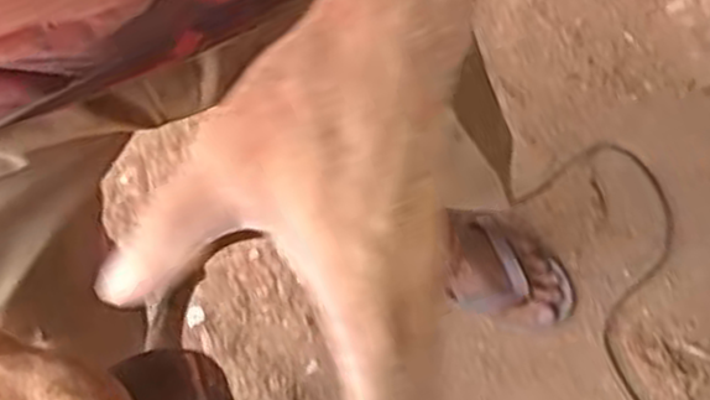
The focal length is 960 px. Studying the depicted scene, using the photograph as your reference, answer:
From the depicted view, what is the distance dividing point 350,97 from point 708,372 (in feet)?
3.019

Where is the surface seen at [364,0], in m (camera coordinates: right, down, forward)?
(0.004, -0.066, 0.330)

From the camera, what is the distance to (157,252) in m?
0.343

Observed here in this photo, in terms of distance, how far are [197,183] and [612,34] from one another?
42.62 inches

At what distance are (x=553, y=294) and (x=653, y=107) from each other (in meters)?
0.306

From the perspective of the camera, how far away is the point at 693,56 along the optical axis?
1.291m

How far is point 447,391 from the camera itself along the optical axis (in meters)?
1.158

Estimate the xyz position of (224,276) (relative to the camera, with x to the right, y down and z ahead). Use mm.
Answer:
(-157, 96, 1211)

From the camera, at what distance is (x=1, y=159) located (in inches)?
21.31

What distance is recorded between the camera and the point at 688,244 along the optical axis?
3.876 feet

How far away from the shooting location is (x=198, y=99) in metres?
0.564

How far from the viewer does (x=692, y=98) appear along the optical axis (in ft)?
4.185

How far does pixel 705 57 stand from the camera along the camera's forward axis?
128.3cm

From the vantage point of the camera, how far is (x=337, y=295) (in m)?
0.336

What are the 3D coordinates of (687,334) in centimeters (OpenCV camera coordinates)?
(40.8, 16.5, 113.1)
